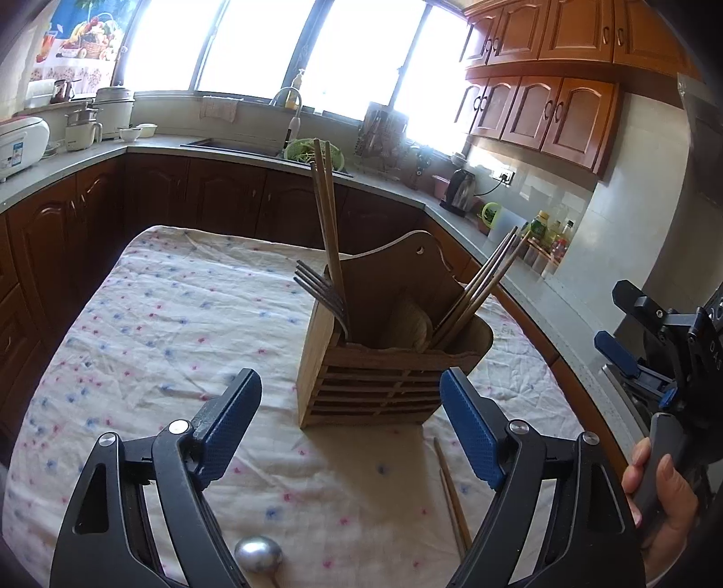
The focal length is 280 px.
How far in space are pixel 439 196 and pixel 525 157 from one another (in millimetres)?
576

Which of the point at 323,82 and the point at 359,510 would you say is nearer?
the point at 359,510

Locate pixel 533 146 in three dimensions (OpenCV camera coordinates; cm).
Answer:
(79.1, -64.1, 86.4)

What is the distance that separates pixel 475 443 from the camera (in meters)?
0.076

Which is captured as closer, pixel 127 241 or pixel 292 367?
pixel 292 367

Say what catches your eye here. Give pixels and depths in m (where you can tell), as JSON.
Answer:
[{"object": "cloth-covered counter", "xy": [136, 317], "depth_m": 0.268}, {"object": "metal spoon", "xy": [259, 554]}, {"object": "wooden utensil holder", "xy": [384, 362], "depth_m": 0.201}]

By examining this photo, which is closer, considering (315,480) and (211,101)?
(315,480)

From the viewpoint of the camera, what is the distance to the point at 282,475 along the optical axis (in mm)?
195

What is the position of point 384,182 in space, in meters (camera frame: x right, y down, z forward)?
(0.189, -0.583, 1.333)

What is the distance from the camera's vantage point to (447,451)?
26.0cm

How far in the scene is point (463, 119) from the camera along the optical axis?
1.373 metres

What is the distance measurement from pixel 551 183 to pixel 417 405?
141.4cm

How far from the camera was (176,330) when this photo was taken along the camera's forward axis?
11.00 inches

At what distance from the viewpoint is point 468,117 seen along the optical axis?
4.324 ft

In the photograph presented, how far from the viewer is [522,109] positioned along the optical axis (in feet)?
2.987

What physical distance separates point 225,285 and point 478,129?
1561 mm

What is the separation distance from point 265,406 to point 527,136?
136.1 centimetres

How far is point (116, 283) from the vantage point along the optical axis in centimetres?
29.4
